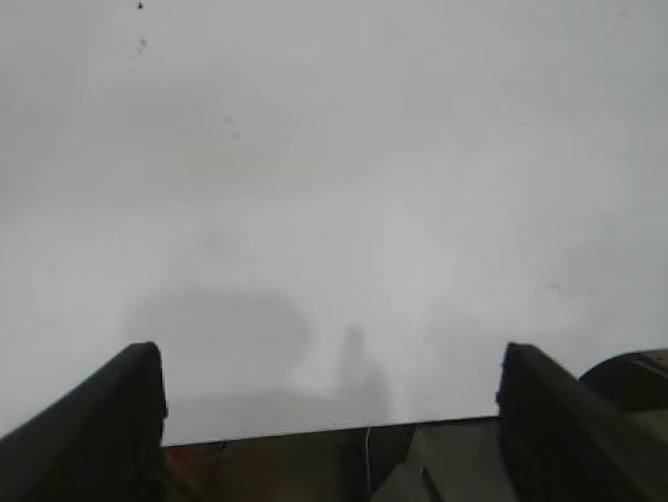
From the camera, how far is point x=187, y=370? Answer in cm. 29.8 centimetres, roughly.
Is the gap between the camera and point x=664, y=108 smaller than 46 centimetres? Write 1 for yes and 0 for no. 1
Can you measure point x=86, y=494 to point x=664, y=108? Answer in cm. Best guess: 31.9 centimetres.
